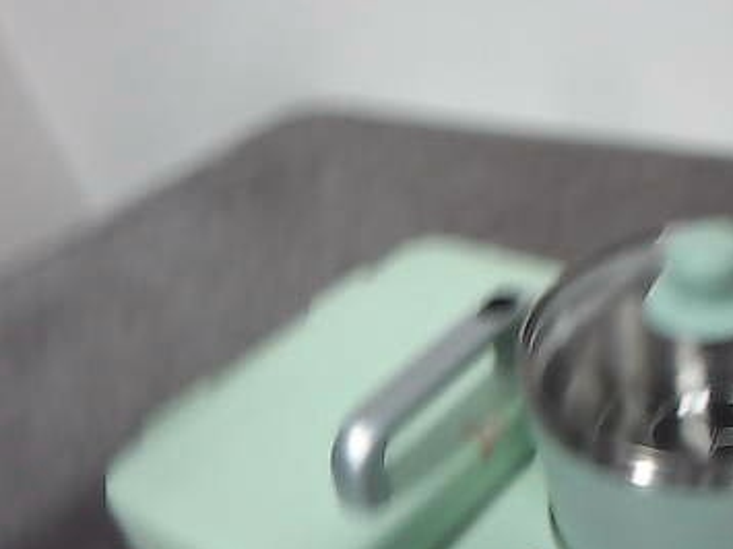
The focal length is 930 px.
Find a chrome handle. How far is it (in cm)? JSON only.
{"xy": [368, 428], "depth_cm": 39.3}
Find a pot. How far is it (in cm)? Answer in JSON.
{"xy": [721, 376], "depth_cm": 41.4}
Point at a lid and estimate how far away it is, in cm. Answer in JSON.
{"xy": [645, 353], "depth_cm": 41.9}
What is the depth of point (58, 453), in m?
0.632
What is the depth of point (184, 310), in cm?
75.5
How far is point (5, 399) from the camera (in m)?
0.697
